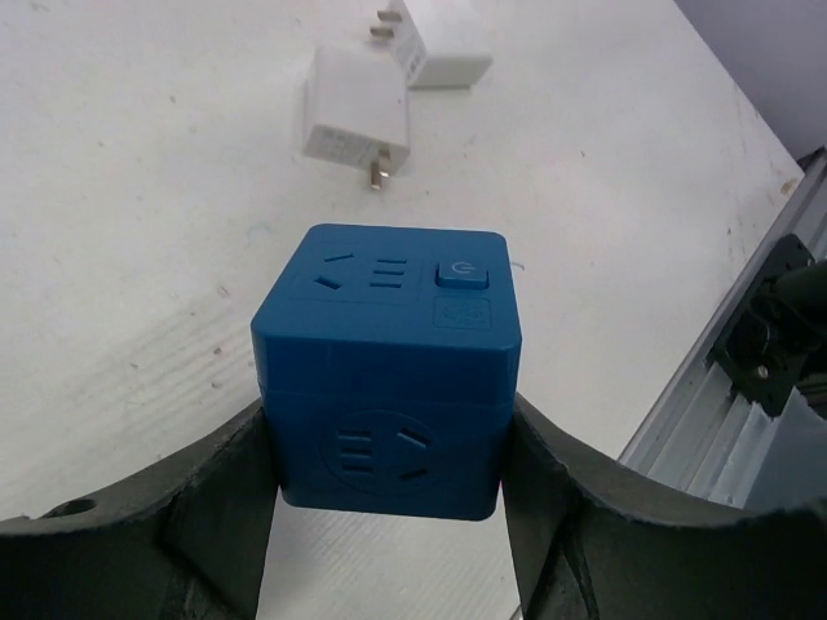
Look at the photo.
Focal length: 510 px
(1) With y measured upward from the image's bottom edge, is the y of the blue socket cube at pixel x=385, y=328 greater than the y of the white charger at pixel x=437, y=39?
Solution: No
(2) Of the statements the blue socket cube at pixel x=385, y=328 is nearer or the white charger is nearer, regarding closeness to the lens, which one holds?
Solution: The blue socket cube is nearer
(3) If this photo were converted to a disparity image with closer points shown lighter, which would be darker, the white charger or the blue socket cube at pixel x=385, y=328?
Solution: The white charger
